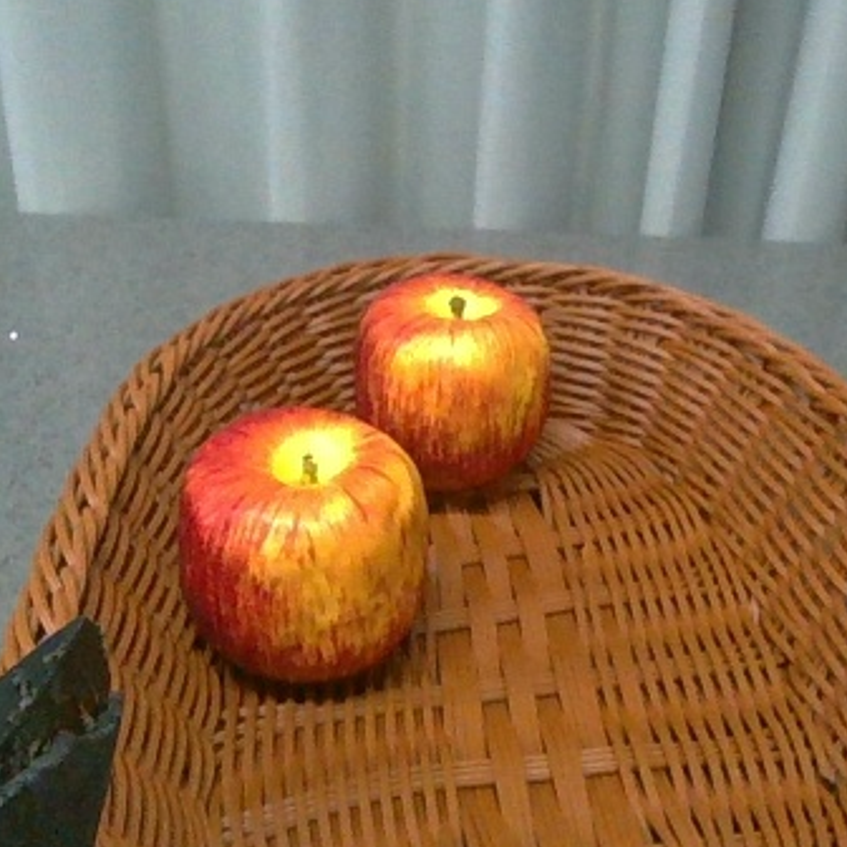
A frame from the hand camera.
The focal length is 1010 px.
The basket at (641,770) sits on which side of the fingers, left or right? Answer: That's right.
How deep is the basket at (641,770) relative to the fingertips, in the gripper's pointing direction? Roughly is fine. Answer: Around 10 cm forward.
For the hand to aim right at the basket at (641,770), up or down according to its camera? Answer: It's down.
